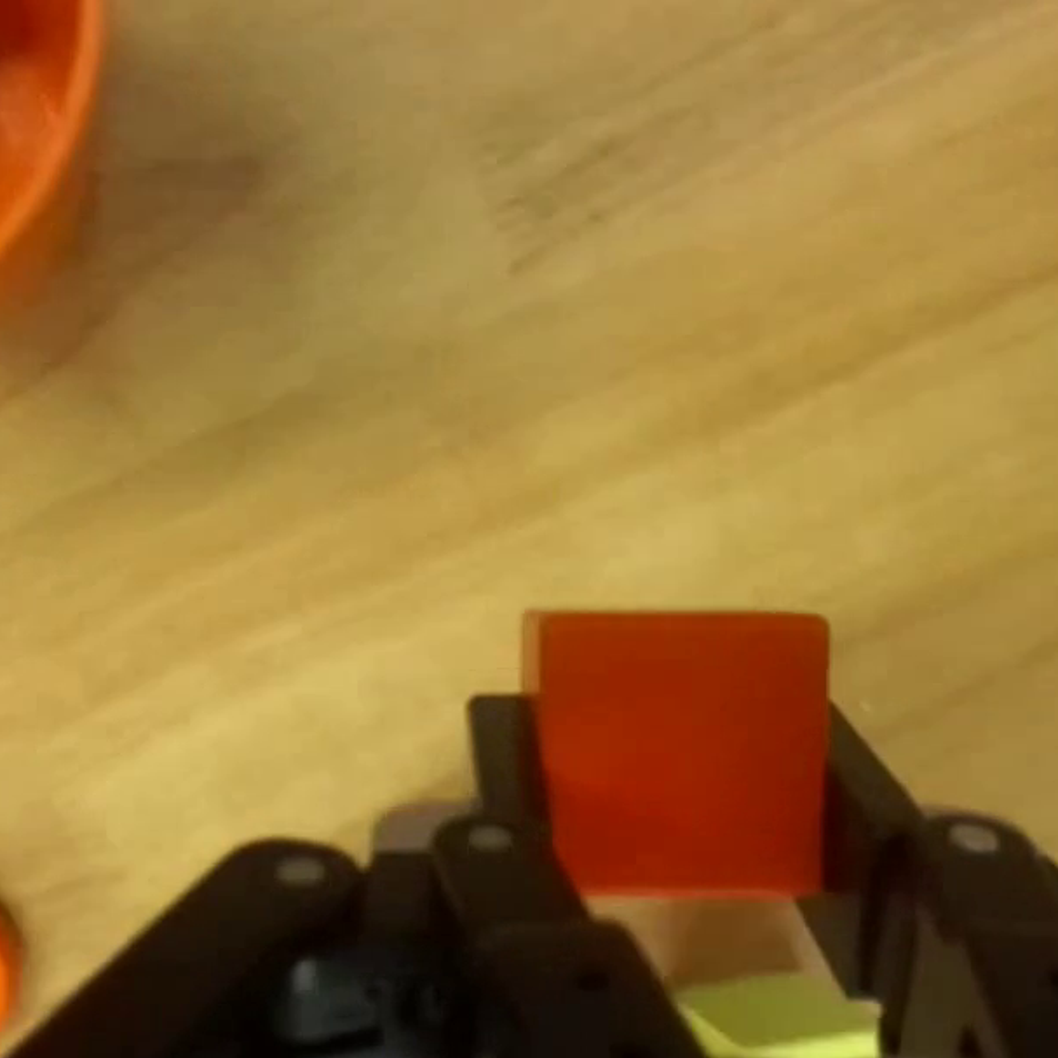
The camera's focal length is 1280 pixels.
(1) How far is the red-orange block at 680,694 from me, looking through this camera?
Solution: about 150 millimetres
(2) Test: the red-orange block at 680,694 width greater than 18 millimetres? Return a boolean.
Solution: true
